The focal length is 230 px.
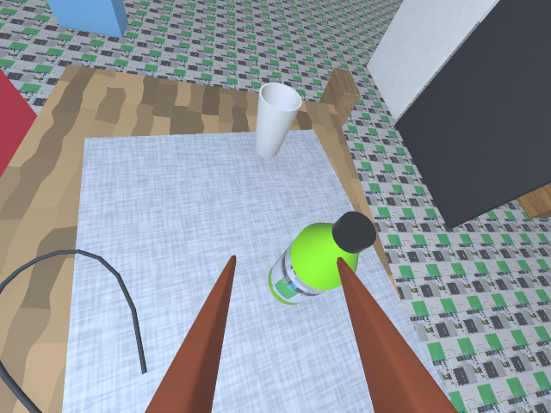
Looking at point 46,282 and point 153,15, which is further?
point 153,15

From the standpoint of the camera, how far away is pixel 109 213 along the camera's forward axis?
30.9cm

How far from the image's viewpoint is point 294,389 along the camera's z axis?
26.0cm

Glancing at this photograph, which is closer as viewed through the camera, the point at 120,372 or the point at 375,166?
the point at 120,372

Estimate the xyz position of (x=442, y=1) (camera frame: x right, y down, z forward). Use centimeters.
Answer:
(105.6, -129.4, 143.2)

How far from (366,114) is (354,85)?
0.41m

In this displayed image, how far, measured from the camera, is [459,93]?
1.30 meters

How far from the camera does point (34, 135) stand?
342 millimetres

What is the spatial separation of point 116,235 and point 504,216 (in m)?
2.14

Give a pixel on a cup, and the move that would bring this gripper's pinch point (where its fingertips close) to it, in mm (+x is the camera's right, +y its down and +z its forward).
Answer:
[275, 118], offset (-8, -164, 199)

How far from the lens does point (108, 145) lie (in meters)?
0.36

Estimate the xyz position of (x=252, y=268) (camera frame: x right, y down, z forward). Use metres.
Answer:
(-0.032, 0.086, 0.317)

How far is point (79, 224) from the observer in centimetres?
29.4

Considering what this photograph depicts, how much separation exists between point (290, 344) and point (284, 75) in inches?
74.87

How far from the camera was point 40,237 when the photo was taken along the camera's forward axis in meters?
0.28

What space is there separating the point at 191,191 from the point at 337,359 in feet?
1.01

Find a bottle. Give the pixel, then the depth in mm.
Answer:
(319, 257), 190 mm

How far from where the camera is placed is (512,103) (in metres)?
1.07

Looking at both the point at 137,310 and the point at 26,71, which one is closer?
the point at 137,310
